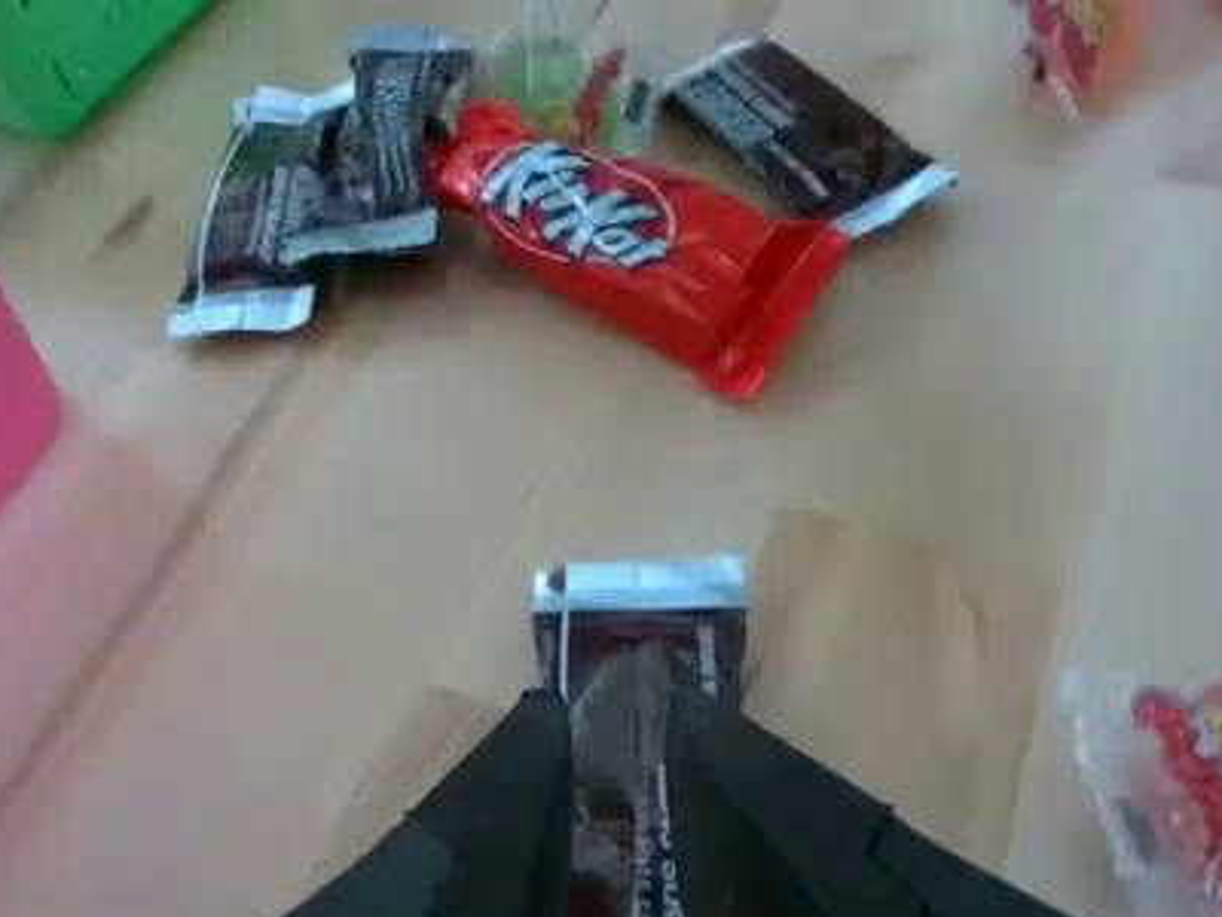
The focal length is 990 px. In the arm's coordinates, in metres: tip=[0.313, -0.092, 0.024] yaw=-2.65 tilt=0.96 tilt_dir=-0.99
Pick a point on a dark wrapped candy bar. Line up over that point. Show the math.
Dark wrapped candy bar: at (633, 625)
Where the gripper would land: (629, 806)
Offset right in the image ~ 0.002 m
Offset up in the image ~ 0.027 m
Image right, in the arm's axes = (cos(yaw), sin(yaw)) = (cos(-2.65), sin(-2.65)) = (-0.882, -0.472)
Image up, in the arm's axes = (-sin(yaw), cos(yaw)) = (0.472, -0.882)
Move = offset right * image right + offset up * image up = 0.002 * (-0.882, -0.472) + 0.027 * (0.472, -0.882) = (0.011, -0.025) m
Goal = tip + move = (0.313, -0.092) + (0.011, -0.025) = (0.324, -0.117) m
Length of the move = sqrt(0.011**2 + (-0.025)**2) = 0.027 m
Lined up to begin with (within 0.02 m)? 0.027 >= 0.02, so no
